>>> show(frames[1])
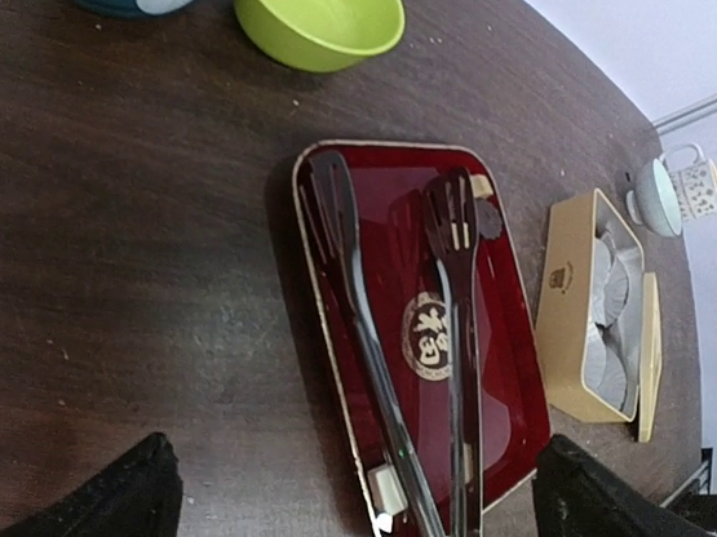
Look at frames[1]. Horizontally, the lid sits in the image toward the right.
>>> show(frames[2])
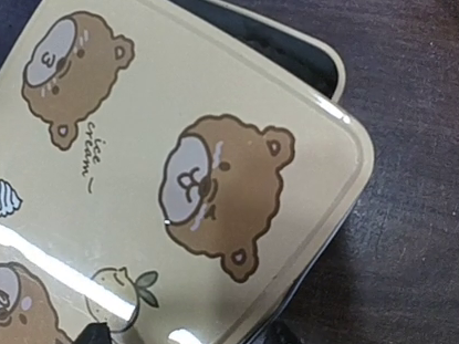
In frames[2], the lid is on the left.
